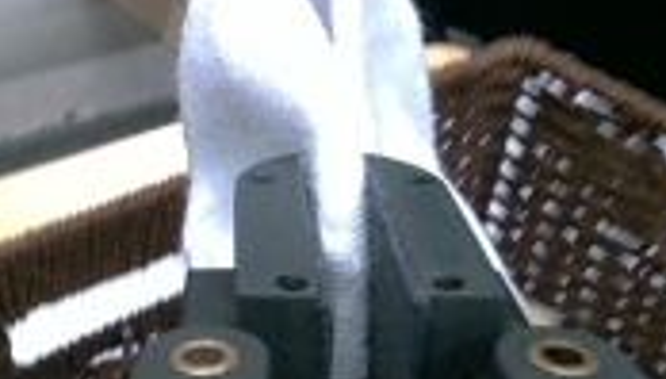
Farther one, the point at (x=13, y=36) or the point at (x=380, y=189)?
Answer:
the point at (x=13, y=36)
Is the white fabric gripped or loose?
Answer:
Gripped
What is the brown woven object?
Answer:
A wicker basket
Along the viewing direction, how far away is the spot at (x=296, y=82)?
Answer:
around 115 millimetres
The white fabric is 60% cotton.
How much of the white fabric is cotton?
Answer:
The white fabric is 60% cotton.
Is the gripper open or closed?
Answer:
The gripper is closed on some white fabric.
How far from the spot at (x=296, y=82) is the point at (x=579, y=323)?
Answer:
around 277 millimetres
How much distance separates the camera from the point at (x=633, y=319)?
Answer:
around 339 millimetres
